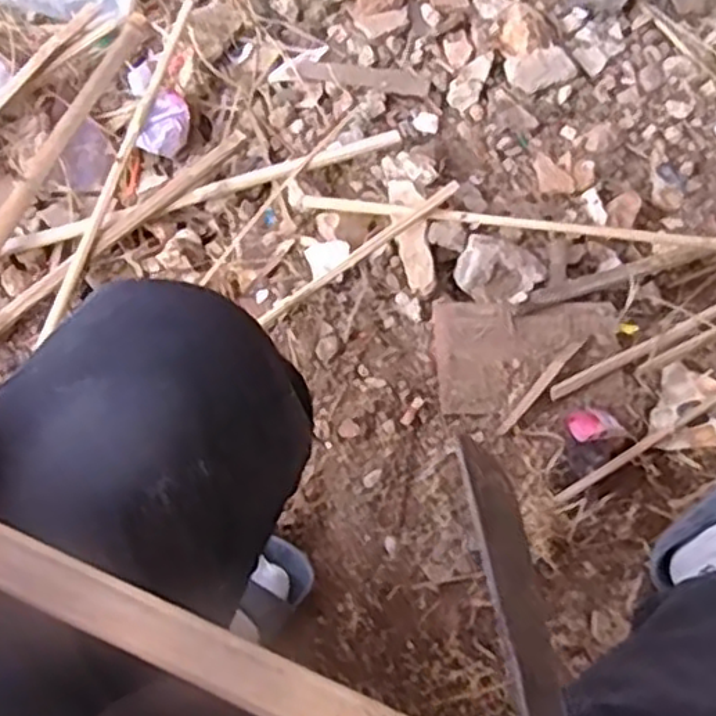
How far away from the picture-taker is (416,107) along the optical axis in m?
1.043

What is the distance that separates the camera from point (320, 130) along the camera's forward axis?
1013 mm

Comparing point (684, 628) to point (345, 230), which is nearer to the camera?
point (684, 628)

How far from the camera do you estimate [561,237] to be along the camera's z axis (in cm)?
97.7

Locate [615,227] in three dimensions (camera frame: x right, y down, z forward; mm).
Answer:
(284, -147, 979)

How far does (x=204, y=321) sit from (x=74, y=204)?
0.535m

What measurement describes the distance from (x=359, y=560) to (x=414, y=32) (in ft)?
2.151

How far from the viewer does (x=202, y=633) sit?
1.298 ft

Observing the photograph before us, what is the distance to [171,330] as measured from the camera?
17.94 inches

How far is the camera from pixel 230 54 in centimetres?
101.7

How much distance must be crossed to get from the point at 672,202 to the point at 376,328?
0.416m

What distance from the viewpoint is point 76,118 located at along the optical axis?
2.950ft

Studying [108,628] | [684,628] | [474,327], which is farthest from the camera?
[474,327]

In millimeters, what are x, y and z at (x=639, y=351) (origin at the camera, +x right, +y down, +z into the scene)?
(291, -8, 924)

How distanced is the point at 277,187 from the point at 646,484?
1.639 ft

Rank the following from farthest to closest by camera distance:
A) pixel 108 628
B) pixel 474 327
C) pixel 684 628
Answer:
pixel 474 327
pixel 684 628
pixel 108 628

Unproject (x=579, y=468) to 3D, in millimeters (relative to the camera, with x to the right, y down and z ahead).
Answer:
(221, 113, 888)

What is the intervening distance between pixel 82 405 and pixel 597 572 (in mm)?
606

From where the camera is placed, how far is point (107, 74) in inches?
36.61

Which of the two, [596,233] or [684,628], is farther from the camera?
[596,233]

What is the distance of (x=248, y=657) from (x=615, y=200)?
796 mm

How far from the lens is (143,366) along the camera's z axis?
44.1 cm
